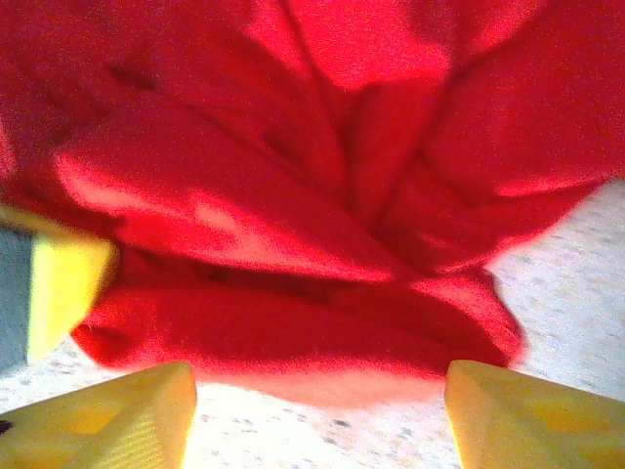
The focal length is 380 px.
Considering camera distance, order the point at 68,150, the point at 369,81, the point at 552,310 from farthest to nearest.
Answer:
the point at 552,310 → the point at 369,81 → the point at 68,150

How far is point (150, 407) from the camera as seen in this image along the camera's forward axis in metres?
0.07

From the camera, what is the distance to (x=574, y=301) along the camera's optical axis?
0.15 m

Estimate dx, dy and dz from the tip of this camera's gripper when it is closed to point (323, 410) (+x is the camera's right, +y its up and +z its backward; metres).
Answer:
(0.003, -0.040, -0.072)

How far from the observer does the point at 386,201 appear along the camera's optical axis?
142mm

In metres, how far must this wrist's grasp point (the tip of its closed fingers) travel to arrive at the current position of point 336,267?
0.04

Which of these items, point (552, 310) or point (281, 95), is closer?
point (281, 95)

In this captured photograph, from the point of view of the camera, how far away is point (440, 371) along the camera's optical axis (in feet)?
0.39

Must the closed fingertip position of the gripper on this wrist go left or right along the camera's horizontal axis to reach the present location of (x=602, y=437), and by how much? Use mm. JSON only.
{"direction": "right", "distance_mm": 43}

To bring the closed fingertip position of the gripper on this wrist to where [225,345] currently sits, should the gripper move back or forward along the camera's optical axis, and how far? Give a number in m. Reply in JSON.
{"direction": "forward", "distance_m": 0.026}

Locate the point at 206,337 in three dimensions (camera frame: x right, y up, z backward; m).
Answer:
(-0.034, -0.031, -0.120)

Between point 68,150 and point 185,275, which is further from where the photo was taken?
point 185,275

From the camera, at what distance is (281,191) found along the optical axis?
0.12 meters

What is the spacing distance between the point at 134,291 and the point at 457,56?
140 millimetres

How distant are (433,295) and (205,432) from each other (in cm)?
12.3

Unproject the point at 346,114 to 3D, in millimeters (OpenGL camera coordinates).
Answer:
(11, 44, -136)

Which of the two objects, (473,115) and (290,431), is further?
(290,431)

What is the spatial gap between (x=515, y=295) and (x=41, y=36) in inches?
9.65

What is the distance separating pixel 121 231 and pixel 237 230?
4.0 centimetres

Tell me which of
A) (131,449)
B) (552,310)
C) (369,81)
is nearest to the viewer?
(131,449)

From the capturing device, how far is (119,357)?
0.13 metres

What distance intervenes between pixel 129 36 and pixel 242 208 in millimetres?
105

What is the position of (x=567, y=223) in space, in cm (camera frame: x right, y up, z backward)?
(10.3, 0.6, -15.3)

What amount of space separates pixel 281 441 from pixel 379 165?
0.12 metres

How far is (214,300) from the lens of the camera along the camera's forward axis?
125mm

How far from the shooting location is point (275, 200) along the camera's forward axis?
0.12m

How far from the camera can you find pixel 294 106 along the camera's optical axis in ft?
0.43
